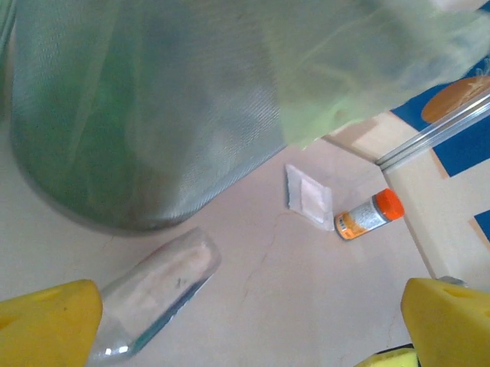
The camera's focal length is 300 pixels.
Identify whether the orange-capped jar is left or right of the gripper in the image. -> right
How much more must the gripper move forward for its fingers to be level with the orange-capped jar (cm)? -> 34.8 cm
